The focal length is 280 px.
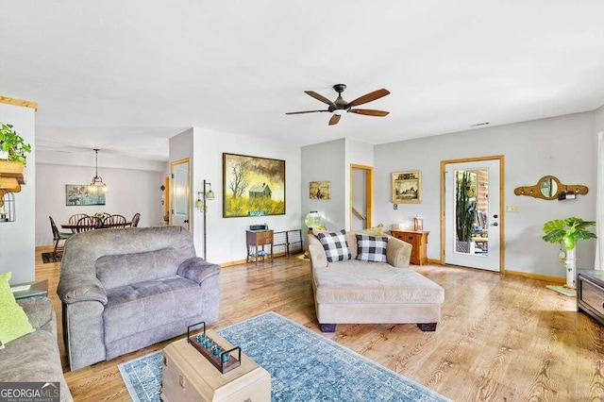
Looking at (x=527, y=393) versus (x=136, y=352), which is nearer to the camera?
(x=527, y=393)

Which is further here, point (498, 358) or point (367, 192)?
point (367, 192)

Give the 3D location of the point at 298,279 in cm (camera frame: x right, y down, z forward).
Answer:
(-5, 127, 452)

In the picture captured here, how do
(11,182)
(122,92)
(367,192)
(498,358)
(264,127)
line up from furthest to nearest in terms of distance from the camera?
(367,192)
(264,127)
(122,92)
(498,358)
(11,182)

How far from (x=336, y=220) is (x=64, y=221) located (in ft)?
25.3

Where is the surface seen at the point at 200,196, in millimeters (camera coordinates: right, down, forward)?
(-1879, -79, 5199)

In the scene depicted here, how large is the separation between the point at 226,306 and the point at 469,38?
3.65 m

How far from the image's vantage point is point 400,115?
4305mm

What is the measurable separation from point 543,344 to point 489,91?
2733mm

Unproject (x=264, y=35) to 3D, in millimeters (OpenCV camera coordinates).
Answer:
(-293, -1302, 2207)

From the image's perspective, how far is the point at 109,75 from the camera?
2.89 m

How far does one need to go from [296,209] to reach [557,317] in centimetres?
489

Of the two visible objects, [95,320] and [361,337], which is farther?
[361,337]

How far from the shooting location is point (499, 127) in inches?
194

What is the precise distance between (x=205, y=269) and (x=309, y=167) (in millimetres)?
4231

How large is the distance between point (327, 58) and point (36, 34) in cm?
232

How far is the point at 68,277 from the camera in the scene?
7.77 ft

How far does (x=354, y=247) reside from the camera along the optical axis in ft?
12.5

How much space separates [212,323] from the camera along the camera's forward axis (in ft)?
9.61

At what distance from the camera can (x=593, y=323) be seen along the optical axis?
2957 mm

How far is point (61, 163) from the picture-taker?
763 cm

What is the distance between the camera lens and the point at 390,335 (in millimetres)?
2742

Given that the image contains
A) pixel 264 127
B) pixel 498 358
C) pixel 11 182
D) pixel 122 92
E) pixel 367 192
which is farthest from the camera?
pixel 367 192
